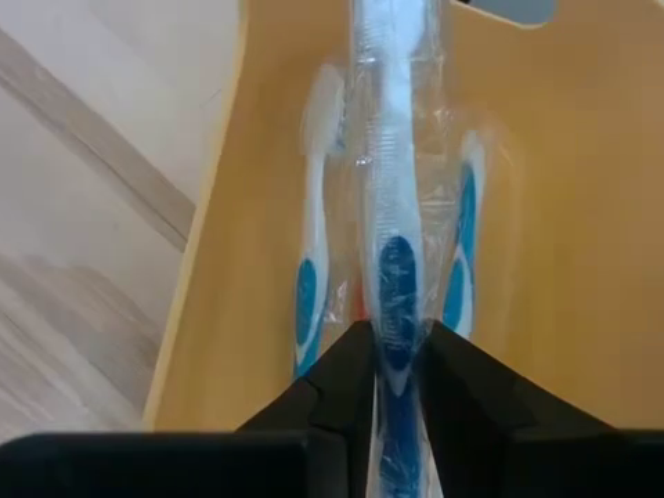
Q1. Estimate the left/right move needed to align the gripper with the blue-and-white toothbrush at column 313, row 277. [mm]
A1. 24mm left

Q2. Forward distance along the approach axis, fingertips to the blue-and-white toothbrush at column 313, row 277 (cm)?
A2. 3cm

